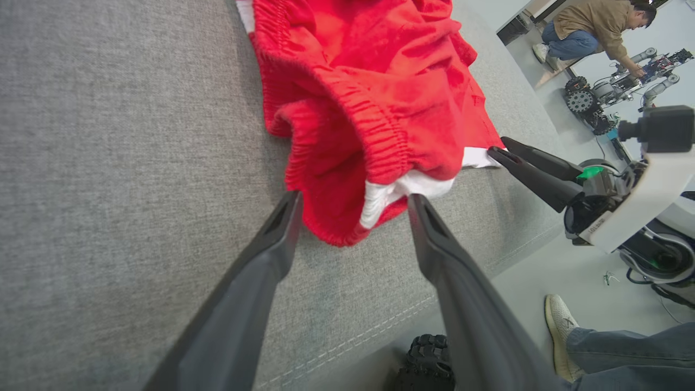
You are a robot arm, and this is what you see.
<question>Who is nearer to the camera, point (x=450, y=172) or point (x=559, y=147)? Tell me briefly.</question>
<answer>I'd say point (x=450, y=172).</answer>
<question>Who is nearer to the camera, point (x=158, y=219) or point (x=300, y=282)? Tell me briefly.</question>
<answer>I'd say point (x=158, y=219).</answer>
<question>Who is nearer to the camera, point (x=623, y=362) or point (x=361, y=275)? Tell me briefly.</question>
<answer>I'd say point (x=361, y=275).</answer>
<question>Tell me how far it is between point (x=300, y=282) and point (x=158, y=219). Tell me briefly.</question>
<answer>My estimate is 6.8 cm.</answer>
